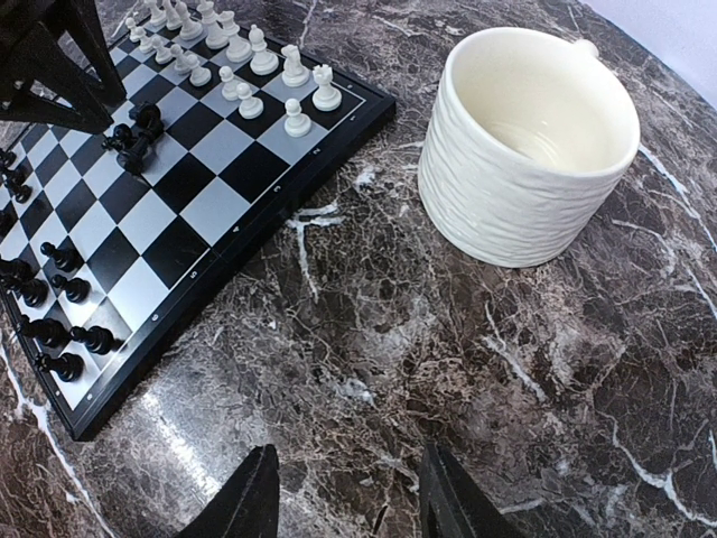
farther item, pixel (522, 120) vs pixel (168, 129) = pixel (168, 129)
pixel (623, 443) range from camera (inches) = 6.3
pixel (236, 202) / pixel (168, 129) distance (inches) = 3.4
pixel (445, 335) camera distance (inches) = 7.5
dist pixel (623, 443) to pixel (445, 335) (inches) = 4.9
distance from camera to pixel (236, 202) (inches) = 8.1
pixel (158, 335) depth (from camera) (inches) = 7.3
Distance (pixel (158, 335), pixel (89, 16)) (inches) = 7.1
